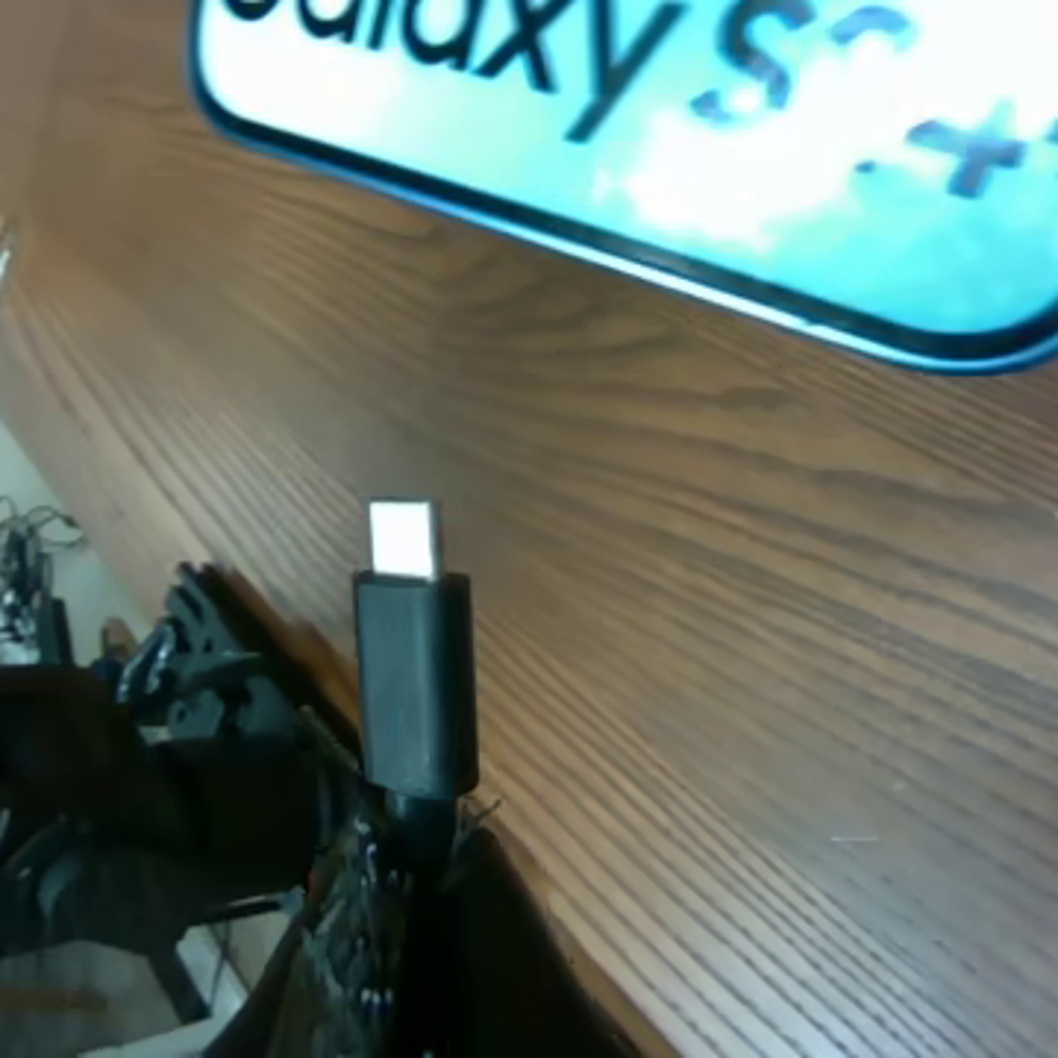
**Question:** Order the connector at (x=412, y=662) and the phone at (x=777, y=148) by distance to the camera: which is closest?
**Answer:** The phone is closer.

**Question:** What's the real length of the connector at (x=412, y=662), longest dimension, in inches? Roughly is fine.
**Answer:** Roughly 1 in at its longest.

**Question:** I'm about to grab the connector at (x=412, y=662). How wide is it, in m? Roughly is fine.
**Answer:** 0.01 m, roughly.

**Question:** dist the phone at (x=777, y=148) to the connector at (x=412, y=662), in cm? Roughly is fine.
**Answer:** Roughly 5 cm.

